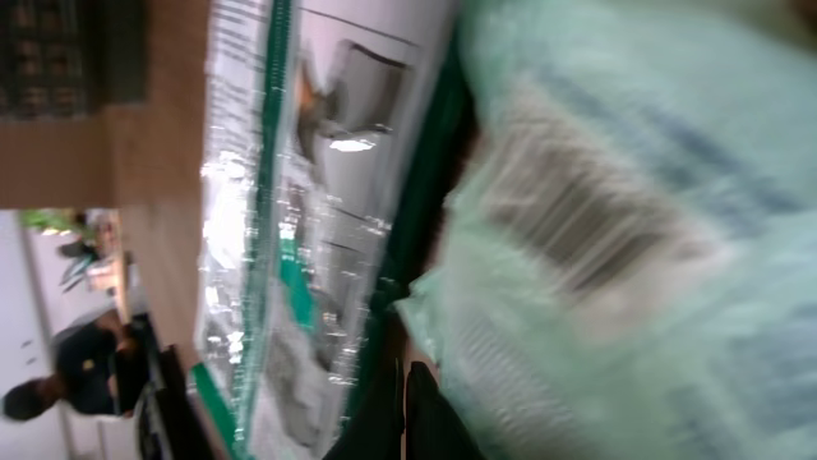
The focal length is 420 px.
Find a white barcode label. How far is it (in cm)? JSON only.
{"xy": [626, 249], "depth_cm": 6.0}
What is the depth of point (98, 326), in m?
2.233
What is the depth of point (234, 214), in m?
0.168
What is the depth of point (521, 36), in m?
0.066
